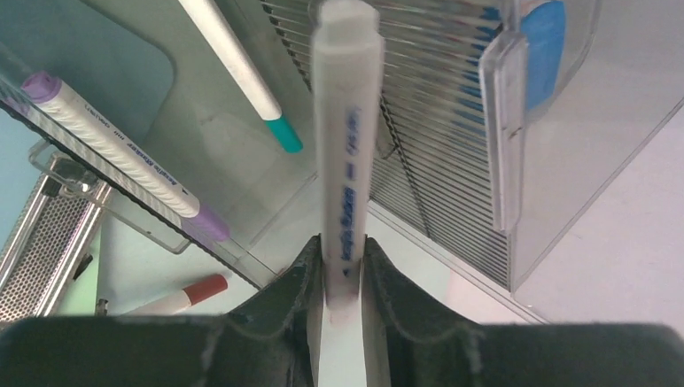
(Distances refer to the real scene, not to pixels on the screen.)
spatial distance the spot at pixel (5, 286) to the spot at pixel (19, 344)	18.1 centimeters
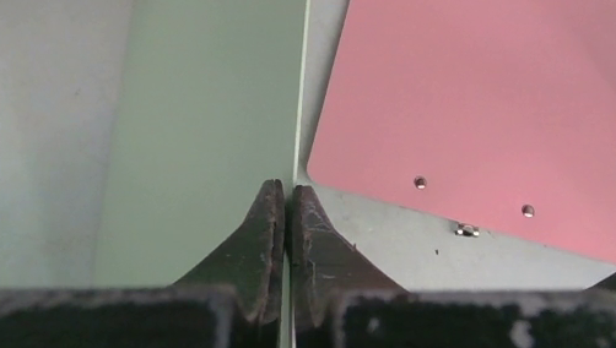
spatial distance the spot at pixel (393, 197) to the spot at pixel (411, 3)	14.7 centimeters
